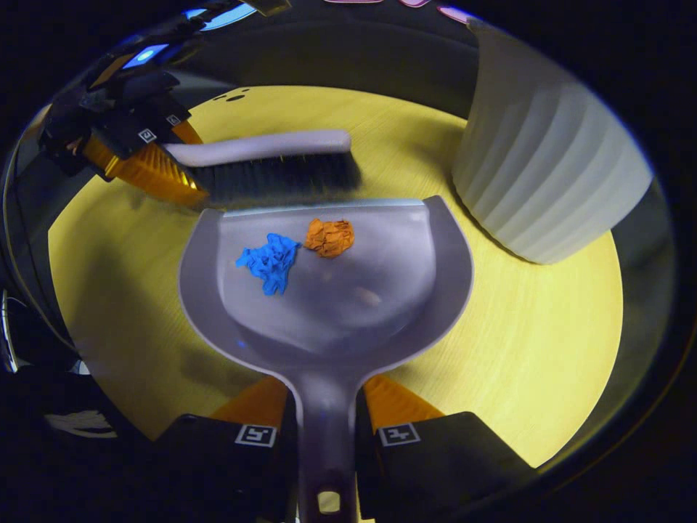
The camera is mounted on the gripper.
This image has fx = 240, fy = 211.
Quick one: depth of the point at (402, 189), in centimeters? 21.5 centimeters.
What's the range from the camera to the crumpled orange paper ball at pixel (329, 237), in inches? 6.7 inches.
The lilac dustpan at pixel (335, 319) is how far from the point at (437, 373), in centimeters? 8.2 centimeters.
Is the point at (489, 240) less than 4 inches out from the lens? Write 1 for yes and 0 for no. 0
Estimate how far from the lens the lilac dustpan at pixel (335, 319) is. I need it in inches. 6.0 inches.
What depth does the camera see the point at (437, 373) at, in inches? 5.1 inches.
